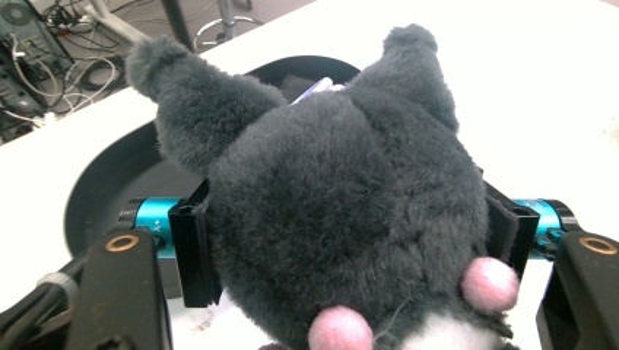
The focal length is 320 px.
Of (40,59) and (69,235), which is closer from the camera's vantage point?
(69,235)

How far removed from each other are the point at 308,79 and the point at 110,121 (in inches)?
8.72

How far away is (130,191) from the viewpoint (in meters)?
0.28

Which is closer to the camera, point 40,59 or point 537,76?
point 537,76

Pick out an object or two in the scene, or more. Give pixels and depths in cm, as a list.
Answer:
- grey plush toy [343,197]: 6.6 cm

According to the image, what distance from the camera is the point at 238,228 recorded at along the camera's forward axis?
72 millimetres

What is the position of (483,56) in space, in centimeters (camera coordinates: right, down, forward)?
(22.2, -15.2, 40.0)

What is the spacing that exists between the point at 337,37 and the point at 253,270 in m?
0.41

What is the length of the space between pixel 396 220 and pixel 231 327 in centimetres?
19.7

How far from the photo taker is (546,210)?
86 millimetres

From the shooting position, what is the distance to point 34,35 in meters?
1.20

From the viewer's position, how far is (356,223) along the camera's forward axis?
0.07 m

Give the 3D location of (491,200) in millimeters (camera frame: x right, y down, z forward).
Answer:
(49, 7, 85)

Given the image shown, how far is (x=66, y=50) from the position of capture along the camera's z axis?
4.349ft

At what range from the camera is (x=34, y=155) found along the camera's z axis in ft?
1.04

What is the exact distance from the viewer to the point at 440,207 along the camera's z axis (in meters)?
0.07

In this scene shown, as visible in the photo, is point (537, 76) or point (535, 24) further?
point (535, 24)

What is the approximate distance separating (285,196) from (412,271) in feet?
0.10
